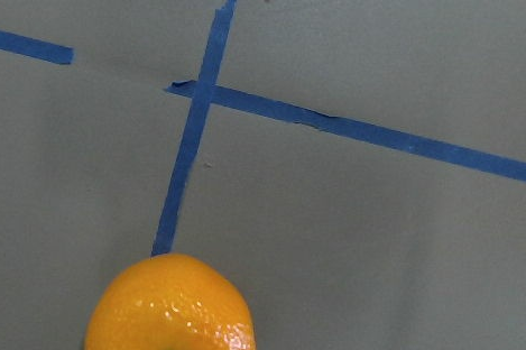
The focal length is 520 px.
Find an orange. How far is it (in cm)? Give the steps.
Position in the image: (169, 332)
Edge pixels: (90, 324), (251, 324)
Size in the image = 251 - 90 = 161 px
True size ~ 7.1 cm
Distance from the camera = focal length * true size / size in the image = 520 * 7.1 / 161 = 22.9 cm
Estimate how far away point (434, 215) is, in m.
0.250
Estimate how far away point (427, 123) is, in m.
0.256
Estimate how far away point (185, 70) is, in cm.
25.9
